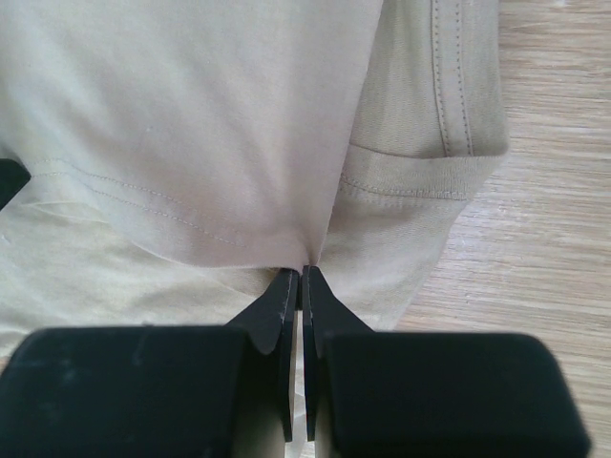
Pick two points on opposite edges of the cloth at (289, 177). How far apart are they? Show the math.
Real span ≈ 20.8 cm
Edges: (32, 177), (485, 177)
Span in the image = 485 − 32 = 453 px
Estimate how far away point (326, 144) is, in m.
0.149
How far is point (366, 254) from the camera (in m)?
0.164
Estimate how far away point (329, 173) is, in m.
0.152
